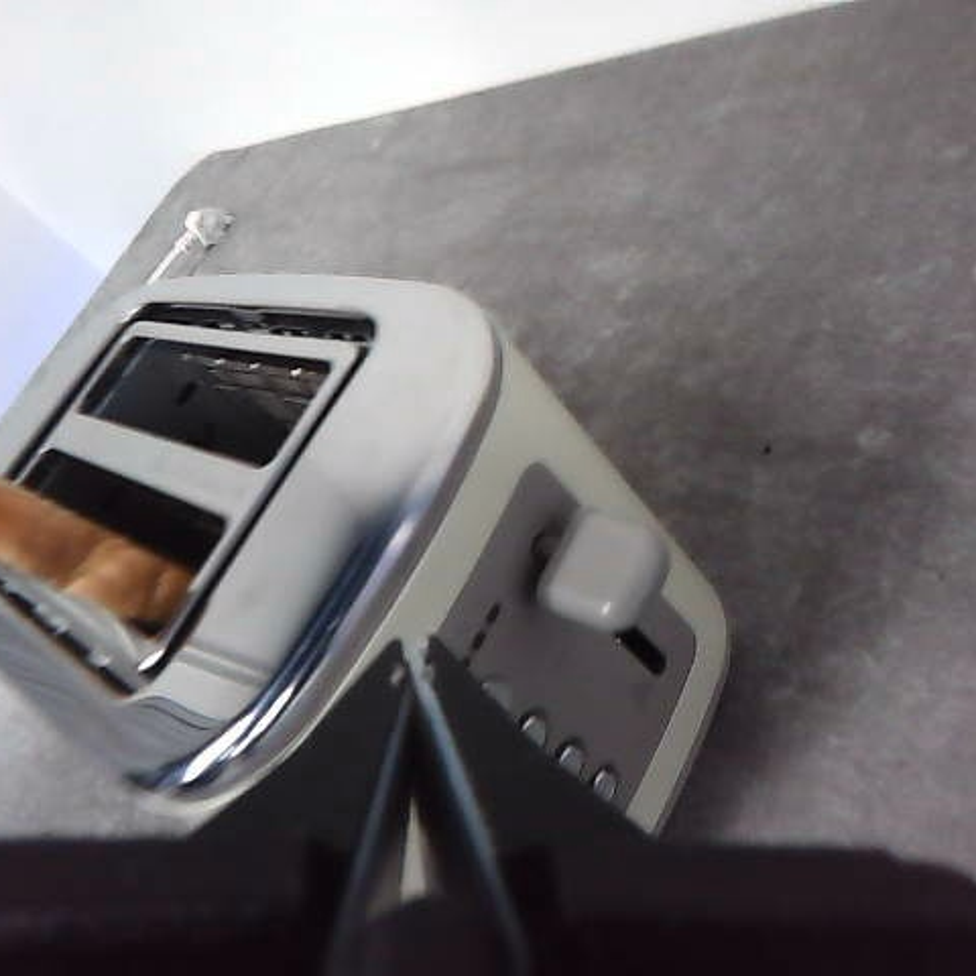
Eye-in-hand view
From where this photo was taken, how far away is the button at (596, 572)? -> Approximately 220 mm.
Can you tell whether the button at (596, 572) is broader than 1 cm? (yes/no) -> yes
